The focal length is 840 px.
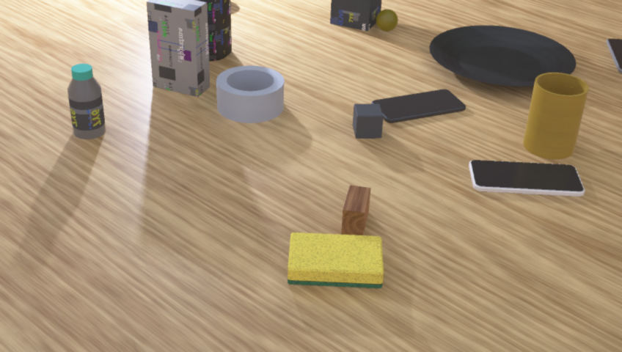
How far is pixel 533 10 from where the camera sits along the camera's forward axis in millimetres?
1766

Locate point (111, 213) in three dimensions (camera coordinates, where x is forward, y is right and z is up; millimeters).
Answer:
(1110, -264, -49)

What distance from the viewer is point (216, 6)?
4.764 feet

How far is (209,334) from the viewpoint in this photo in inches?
36.46

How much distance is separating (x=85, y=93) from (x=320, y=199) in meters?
0.38

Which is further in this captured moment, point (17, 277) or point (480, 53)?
point (480, 53)

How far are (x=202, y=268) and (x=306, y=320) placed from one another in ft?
0.51

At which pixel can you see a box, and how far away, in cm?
(179, 45), 135.4 cm

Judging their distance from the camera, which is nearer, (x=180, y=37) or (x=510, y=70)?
(x=180, y=37)

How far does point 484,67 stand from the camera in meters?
1.52

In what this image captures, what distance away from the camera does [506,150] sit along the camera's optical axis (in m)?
1.28

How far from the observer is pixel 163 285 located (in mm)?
992

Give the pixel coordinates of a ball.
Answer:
(386, 20)

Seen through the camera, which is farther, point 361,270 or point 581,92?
point 581,92

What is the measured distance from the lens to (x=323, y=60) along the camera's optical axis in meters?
1.53

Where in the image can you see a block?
[367,121]

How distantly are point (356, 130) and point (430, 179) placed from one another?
14.9 centimetres

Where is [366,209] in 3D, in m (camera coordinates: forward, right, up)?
(1.082, 0.071, -0.043)

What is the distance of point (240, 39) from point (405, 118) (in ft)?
1.36

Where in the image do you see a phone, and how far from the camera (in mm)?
[526,178], 1199 mm

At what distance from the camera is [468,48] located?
1.58m
